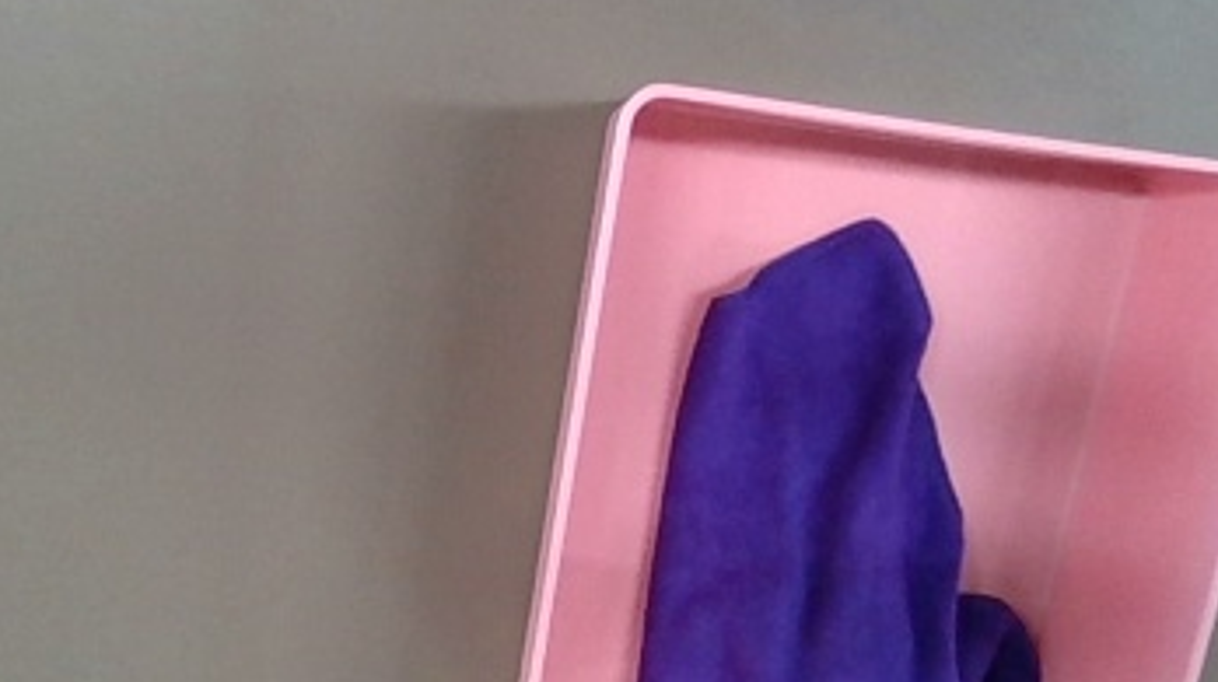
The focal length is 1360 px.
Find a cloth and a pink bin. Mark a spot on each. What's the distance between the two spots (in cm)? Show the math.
Cloth: pixel (824, 673), depth ≈ 56.4 cm
Pink bin: pixel (1114, 288), depth ≈ 55.1 cm
Offset in the image plane ≈ 19.8 cm
Depth offset = 56.4 − 55.1 = 1.3 cm
Straight-line distance = √(offset in the image plane² + depth offset²) = √(19.8² + 1.3²) = 19.8 cm
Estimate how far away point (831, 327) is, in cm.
55.4
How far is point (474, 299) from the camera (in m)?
0.560
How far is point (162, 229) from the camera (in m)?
0.556
